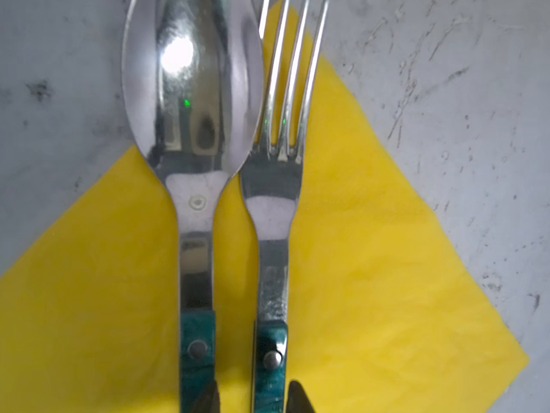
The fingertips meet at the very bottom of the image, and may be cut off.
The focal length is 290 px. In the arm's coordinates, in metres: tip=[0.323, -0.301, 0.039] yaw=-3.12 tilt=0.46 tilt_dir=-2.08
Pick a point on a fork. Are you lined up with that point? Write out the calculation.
Fork: at (275, 194)
Spot straight below the gripper: (241, 370)
Error right in the picture ~ 0.012 m
Error up in the picture ~ 0.063 m
Picture right, in the arm's axes = (cos(yaw), sin(yaw)) = (cos(-3.12), sin(-3.12)) = (-1.000, -0.022)
Picture up, in the arm's axes = (-sin(yaw), cos(yaw)) = (0.022, -1.000)
Move = error right * picture right + error up * picture up = 0.012 * (-1.000, -0.022) + 0.063 * (0.022, -1.000) = (-0.011, -0.063) m
Target = tip + move = (0.323, -0.301) + (-0.011, -0.063) = (0.312, -0.364) m
Distance to move = sqrt((-0.011)**2 + (-0.063)**2) = 0.064 m
Lined up (within 0.02 m)? 0.064 >= 0.02, so no
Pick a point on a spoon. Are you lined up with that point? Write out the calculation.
Spoon: at (192, 70)
Spot straight below the gripper: (241, 370)
Error right in the picture ~ -0.018 m
Error up in the picture ~ 0.093 m
Picture right, in the arm's axes = (cos(yaw), sin(yaw)) = (cos(-3.12), sin(-3.12)) = (-1.000, -0.022)
Picture up, in the arm's axes = (-sin(yaw), cos(yaw)) = (0.022, -1.000)
Move = error right * picture right + error up * picture up = -0.018 * (-1.000, -0.022) + 0.093 * (0.022, -1.000) = (0.020, -0.093) m
Target = tip + move = (0.323, -0.301) + (0.020, -0.093) = (0.343, -0.394) m
Distance to move = sqrt(0.020**2 + (-0.093)**2) = 0.095 m
Lined up (within 0.02 m)? 0.095 >= 0.02, so no
